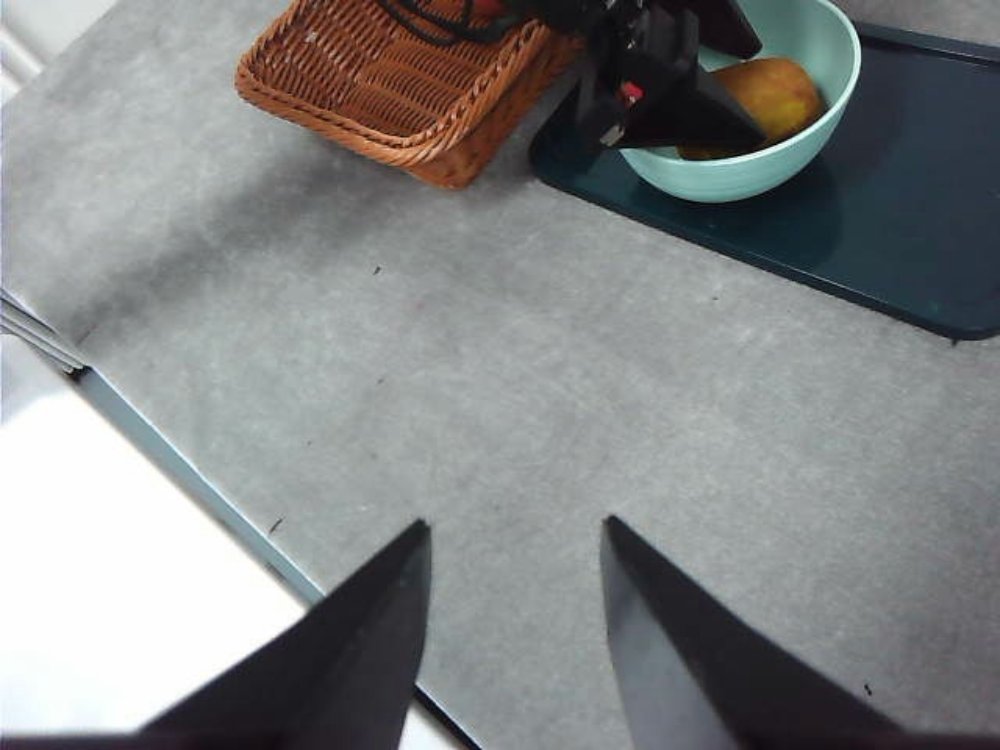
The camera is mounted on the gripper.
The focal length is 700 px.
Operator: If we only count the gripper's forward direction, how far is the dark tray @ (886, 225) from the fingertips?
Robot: about 23 centimeters
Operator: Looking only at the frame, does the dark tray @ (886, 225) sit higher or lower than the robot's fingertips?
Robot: higher
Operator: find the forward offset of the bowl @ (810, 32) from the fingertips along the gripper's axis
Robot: about 27 centimeters
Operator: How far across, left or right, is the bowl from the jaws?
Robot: 14 centimeters right
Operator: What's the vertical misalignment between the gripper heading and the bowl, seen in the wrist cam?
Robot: 10 centimeters up
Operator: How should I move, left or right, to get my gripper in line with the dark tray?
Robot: right
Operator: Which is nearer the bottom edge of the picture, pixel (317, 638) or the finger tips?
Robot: pixel (317, 638)
